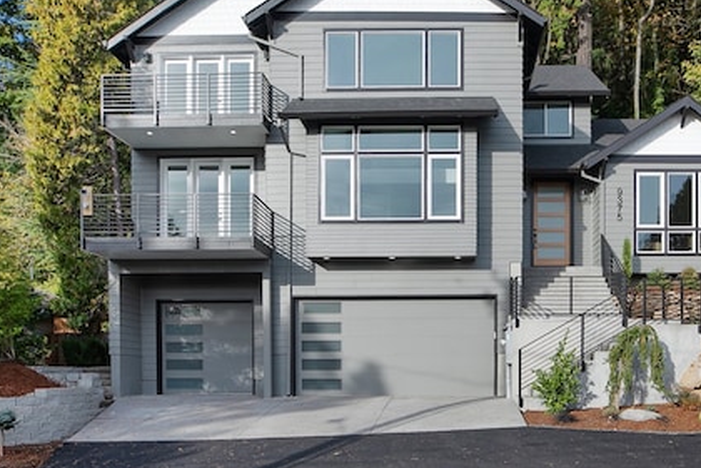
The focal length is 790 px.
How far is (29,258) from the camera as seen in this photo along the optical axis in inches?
749

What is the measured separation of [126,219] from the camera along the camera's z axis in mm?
20230

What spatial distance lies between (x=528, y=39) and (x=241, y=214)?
7.55 m

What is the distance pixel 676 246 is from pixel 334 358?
27.6 ft

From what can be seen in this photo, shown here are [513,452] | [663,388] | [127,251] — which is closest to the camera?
[513,452]

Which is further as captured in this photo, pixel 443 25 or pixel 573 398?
pixel 443 25

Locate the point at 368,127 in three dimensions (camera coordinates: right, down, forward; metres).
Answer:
(0.37, -2.23, 16.58)

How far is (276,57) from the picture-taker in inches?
682

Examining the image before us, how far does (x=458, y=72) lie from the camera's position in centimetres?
1688

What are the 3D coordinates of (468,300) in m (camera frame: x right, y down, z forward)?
(2.58, 1.44, 17.27)

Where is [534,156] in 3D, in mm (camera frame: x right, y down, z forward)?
(4614, -1941, 19524)

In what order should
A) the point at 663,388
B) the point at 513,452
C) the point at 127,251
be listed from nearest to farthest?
the point at 513,452, the point at 663,388, the point at 127,251

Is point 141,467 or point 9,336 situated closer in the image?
point 141,467

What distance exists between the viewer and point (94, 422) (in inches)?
602

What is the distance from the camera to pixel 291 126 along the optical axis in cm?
1737

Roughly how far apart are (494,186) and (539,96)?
4.13m

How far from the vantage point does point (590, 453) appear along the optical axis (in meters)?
11.4

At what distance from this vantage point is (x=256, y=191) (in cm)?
1798

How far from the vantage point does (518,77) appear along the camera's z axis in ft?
55.2

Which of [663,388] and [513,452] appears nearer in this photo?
[513,452]

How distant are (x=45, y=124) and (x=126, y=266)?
5.51 meters

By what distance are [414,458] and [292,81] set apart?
8963mm

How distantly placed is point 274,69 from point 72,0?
723 centimetres
